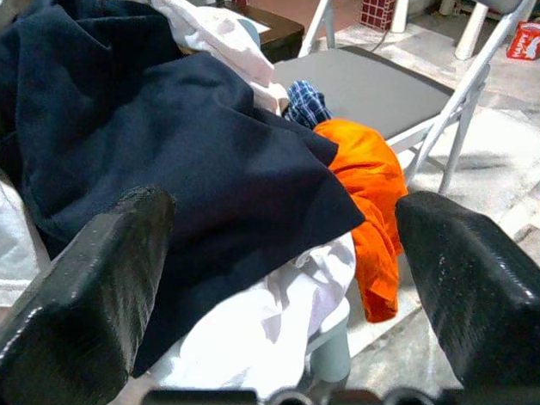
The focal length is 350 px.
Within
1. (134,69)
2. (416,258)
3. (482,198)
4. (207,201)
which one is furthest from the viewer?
(482,198)

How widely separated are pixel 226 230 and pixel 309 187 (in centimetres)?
5.9

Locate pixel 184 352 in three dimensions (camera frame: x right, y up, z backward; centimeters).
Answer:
(-5.1, -9.0, -20.7)

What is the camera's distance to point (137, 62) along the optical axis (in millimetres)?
240

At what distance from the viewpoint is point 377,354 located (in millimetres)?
787

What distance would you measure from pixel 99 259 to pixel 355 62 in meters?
0.913

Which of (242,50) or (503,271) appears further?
(242,50)

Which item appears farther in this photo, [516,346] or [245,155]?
[245,155]

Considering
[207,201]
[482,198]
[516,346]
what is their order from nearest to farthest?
[516,346]
[207,201]
[482,198]

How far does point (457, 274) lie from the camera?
0.234 feet

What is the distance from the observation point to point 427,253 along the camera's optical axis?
84 mm

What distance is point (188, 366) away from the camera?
0.203 meters

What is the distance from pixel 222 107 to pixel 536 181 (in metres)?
1.239

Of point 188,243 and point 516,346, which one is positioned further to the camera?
point 188,243

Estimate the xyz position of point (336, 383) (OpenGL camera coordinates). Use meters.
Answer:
(0.143, -0.388, -0.747)

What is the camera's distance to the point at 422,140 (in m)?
0.693

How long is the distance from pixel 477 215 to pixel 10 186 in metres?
0.241

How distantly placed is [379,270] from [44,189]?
240mm

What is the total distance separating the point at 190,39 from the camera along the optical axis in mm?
254

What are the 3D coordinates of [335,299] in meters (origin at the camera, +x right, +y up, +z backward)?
(0.047, -0.070, -0.250)

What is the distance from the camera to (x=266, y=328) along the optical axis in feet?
0.687

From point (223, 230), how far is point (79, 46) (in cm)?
14.1

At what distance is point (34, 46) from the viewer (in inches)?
7.72
